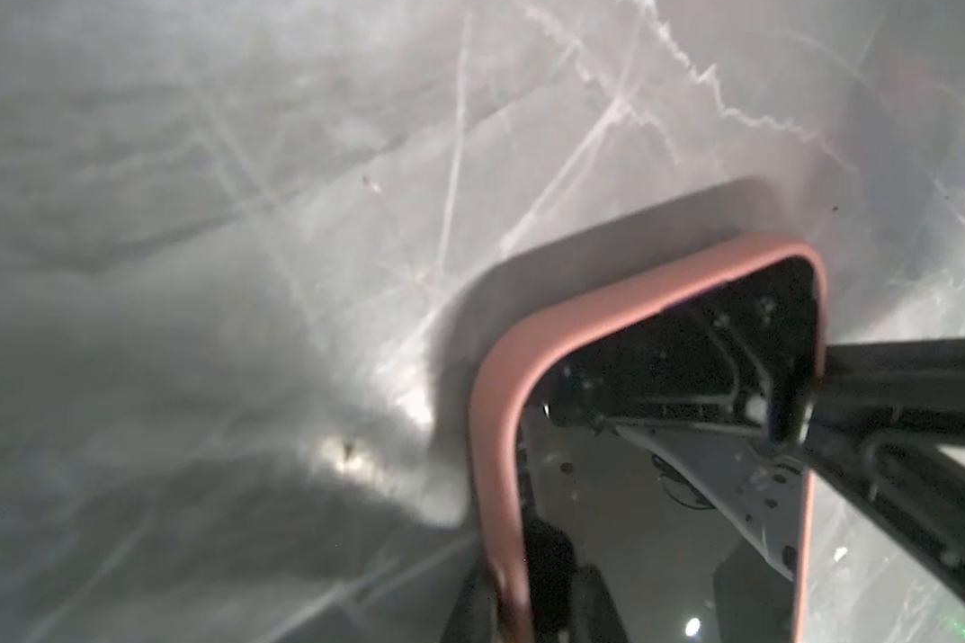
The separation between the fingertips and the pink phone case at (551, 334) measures 0.042 m.
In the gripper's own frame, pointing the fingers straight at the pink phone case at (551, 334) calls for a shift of 0.003 m right and 0.040 m up.
